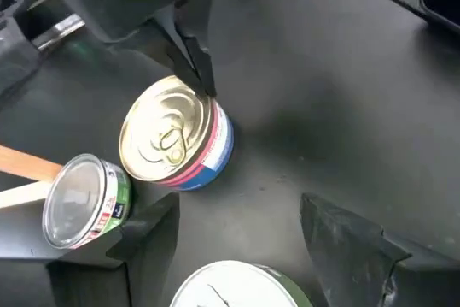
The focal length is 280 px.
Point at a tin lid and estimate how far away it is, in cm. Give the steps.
Location: (73, 203)
Endpoints: (54, 246), (94, 156)
Size in pixels = √((94 - 54)² + (246 - 156)²) = 98 px
Physical size ≈ 8.5 cm
Distance from the camera = focal length × physical size / size in pixels = 280 × 8.5 / 98 = 24.3 cm
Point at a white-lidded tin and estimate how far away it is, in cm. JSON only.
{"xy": [230, 284], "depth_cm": 15.1}
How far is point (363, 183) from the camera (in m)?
0.166
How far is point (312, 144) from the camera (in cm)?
19.0
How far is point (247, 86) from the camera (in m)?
0.237
